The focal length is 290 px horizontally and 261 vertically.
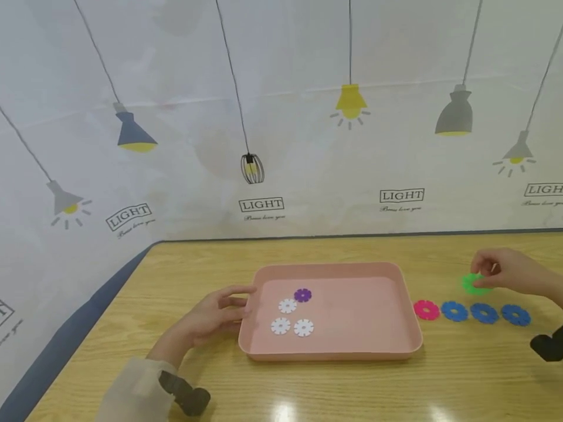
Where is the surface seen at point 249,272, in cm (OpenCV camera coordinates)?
(-6.4, 14.2, 61.9)

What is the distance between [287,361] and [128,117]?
52.9cm

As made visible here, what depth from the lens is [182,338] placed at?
0.412 m

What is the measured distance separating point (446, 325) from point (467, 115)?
400 mm

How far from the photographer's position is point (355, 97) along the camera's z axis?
0.490 meters

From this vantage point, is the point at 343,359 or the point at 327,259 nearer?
the point at 343,359

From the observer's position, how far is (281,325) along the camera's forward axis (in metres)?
0.494

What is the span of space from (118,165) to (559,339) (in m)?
0.744

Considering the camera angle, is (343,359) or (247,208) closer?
(343,359)

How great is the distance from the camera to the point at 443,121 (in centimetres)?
49.7

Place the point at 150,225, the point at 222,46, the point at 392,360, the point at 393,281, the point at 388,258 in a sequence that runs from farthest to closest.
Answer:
the point at 150,225, the point at 388,258, the point at 393,281, the point at 222,46, the point at 392,360

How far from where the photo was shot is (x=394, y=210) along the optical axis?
0.606 m

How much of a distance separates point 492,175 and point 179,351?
24.77 inches

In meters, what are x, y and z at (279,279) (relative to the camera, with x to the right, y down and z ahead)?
(-0.003, 0.149, 0.579)

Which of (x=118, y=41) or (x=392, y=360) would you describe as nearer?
(x=392, y=360)

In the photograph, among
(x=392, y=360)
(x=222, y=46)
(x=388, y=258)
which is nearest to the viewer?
(x=392, y=360)

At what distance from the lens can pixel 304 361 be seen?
0.438 metres

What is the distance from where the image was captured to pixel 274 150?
1.826ft

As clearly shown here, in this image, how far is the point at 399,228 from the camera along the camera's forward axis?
0.628 metres

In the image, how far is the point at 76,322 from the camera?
565 mm

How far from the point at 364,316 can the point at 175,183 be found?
1.504 ft

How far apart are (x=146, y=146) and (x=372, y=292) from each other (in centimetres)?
51.4

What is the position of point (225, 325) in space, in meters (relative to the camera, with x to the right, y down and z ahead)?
(-0.088, 0.203, 0.482)
